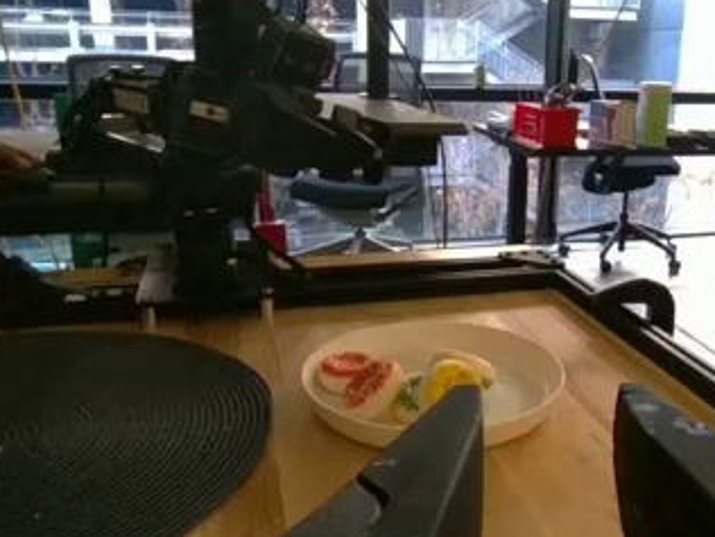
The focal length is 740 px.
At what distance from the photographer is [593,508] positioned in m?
0.402

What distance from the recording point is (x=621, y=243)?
11.307 feet

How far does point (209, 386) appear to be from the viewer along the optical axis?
0.577 m

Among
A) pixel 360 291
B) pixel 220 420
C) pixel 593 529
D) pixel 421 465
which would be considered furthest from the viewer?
pixel 360 291

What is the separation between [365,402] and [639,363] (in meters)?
0.249

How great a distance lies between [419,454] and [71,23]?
3560mm

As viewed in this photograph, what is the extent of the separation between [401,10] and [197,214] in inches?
112.80

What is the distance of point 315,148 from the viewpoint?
0.554m

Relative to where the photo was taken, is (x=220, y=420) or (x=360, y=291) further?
(x=360, y=291)

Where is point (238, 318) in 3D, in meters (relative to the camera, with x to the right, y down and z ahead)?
(-0.109, 0.048, 0.724)

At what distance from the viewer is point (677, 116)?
11.716 ft

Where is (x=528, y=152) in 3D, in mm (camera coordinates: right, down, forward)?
(560, -377, 2353)

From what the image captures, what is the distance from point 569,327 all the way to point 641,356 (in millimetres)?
86

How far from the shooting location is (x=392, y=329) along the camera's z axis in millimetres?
630

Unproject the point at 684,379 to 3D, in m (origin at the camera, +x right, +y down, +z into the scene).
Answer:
(0.261, 0.089, 0.552)

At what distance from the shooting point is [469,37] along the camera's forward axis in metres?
3.394

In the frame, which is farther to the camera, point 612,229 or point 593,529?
point 612,229

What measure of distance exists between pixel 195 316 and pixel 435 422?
0.661 meters

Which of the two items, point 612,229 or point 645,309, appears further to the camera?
point 612,229

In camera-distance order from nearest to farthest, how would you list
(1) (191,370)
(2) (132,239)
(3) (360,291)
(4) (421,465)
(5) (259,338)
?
1. (4) (421,465)
2. (1) (191,370)
3. (5) (259,338)
4. (3) (360,291)
5. (2) (132,239)

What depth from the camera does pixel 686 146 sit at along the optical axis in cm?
234.2

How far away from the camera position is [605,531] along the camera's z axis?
0.381 metres

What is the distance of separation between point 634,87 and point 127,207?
3.160m
